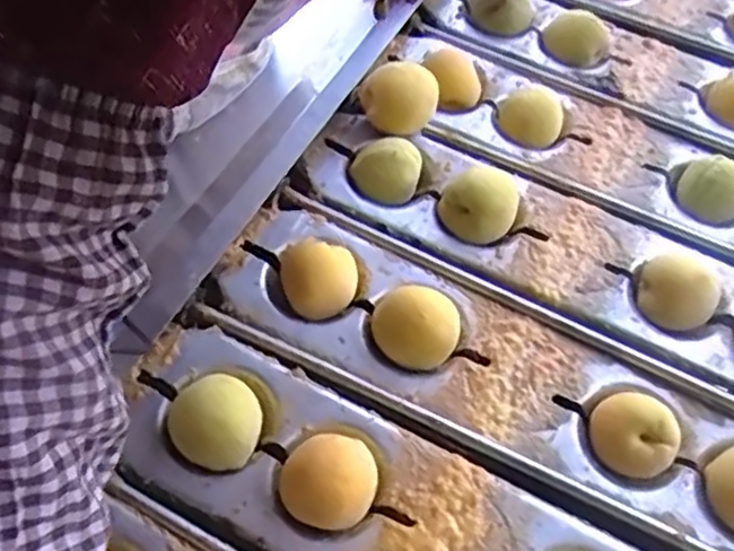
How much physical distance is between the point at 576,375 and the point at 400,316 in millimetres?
148

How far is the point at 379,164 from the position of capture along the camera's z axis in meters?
0.66

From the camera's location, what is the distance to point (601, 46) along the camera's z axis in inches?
31.17

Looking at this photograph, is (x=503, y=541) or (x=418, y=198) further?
(x=418, y=198)

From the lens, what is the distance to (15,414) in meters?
0.28

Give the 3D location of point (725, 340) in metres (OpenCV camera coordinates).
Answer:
(0.300, 0.054, 0.615)

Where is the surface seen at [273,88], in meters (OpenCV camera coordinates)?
(-0.105, -0.211, 0.831)

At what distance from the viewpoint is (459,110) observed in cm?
73.3

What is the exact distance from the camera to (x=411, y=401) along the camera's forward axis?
55.2cm

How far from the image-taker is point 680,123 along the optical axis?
0.74 m

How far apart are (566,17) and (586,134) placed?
0.548 ft

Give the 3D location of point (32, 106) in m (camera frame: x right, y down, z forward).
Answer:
(-0.118, -0.059, 0.259)

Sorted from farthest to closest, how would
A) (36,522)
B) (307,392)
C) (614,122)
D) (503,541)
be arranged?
1. (614,122)
2. (307,392)
3. (503,541)
4. (36,522)

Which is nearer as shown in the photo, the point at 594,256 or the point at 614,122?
the point at 594,256

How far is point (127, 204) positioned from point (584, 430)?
39.5 centimetres

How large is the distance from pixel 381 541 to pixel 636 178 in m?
0.42

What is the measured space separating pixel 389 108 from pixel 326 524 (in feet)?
1.20

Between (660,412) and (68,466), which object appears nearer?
(68,466)

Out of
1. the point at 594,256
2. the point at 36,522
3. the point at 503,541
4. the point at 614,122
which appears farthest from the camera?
the point at 614,122

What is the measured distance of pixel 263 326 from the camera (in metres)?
0.58

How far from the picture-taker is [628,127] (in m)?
0.74

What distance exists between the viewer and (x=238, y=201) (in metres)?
0.62

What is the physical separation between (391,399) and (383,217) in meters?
0.17
